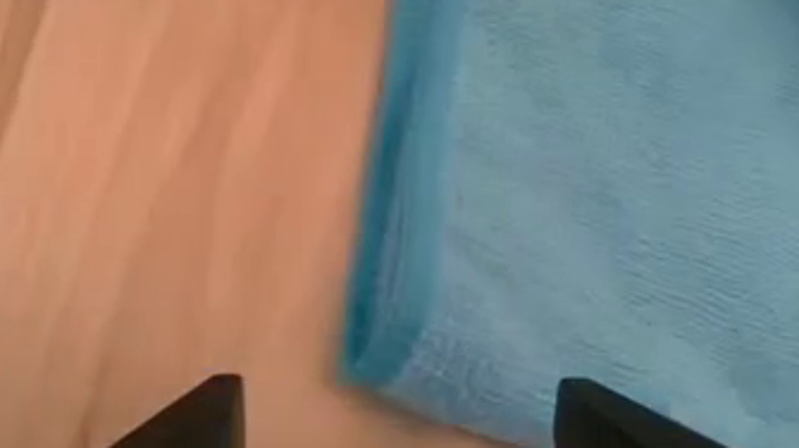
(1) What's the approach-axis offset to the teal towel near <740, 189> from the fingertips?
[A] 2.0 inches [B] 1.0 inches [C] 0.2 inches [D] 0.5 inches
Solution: [A] 2.0 inches
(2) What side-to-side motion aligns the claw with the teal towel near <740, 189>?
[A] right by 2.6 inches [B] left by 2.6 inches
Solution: [A] right by 2.6 inches
